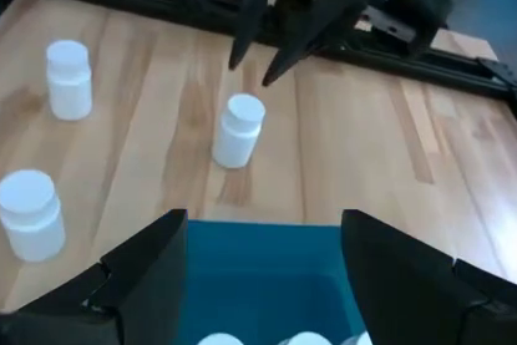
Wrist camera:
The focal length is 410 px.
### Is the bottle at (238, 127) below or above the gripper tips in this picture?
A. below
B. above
B. above

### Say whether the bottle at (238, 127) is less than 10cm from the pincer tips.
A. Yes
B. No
B. No

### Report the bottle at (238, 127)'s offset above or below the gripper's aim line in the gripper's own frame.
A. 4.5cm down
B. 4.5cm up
A. 4.5cm down

